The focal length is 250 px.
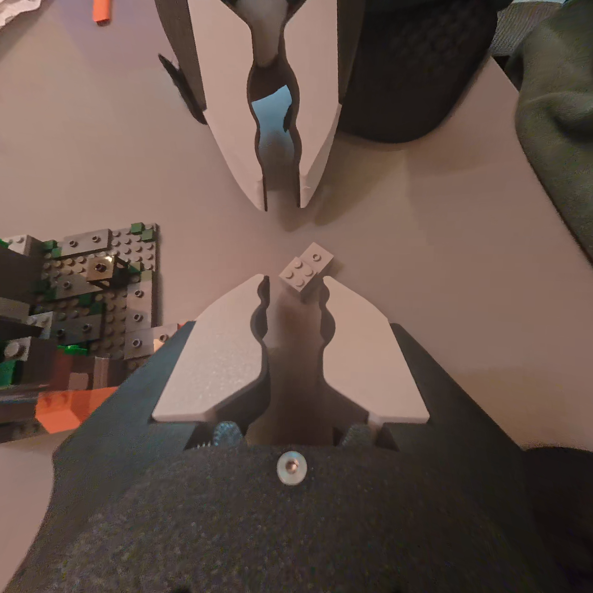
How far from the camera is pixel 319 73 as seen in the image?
0.12m

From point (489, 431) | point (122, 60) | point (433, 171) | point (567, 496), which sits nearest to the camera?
point (489, 431)

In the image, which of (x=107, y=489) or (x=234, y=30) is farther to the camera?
(x=234, y=30)

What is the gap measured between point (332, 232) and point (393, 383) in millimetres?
123

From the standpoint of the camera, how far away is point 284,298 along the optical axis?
6.26 inches

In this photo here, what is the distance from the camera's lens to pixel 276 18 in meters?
0.13

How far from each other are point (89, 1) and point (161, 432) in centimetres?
50.3

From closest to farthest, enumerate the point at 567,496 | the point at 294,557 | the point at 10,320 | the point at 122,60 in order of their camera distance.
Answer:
1. the point at 294,557
2. the point at 567,496
3. the point at 10,320
4. the point at 122,60

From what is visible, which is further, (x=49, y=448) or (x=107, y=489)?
(x=49, y=448)

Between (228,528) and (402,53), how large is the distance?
0.969ft

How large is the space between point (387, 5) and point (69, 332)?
36.1cm

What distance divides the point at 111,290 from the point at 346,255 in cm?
15.7

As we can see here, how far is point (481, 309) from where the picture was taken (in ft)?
0.48

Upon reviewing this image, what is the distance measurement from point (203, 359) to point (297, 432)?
0.273ft

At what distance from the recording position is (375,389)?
0.07m

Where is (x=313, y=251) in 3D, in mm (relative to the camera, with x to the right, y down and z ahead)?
(10, -27, 152)

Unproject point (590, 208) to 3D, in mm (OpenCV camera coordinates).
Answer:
(182, -54, 153)

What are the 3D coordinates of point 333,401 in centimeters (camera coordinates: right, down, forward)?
(1.0, 3.0, 7.0)

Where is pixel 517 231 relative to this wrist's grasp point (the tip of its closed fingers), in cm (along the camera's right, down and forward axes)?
(14.6, -3.3, 1.9)

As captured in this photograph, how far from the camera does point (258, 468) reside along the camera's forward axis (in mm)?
49

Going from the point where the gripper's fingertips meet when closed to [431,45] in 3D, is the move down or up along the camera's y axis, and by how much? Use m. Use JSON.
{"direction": "up", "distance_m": 0.191}

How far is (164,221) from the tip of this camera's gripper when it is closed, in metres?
0.12

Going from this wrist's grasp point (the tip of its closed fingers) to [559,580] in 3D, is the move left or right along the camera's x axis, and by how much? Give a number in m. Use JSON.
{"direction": "right", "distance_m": 0.044}

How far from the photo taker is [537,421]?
0.417ft

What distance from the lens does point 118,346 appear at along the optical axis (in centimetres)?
15.2

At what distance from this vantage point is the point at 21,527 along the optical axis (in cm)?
12.7

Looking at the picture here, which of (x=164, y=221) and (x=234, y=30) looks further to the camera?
(x=164, y=221)
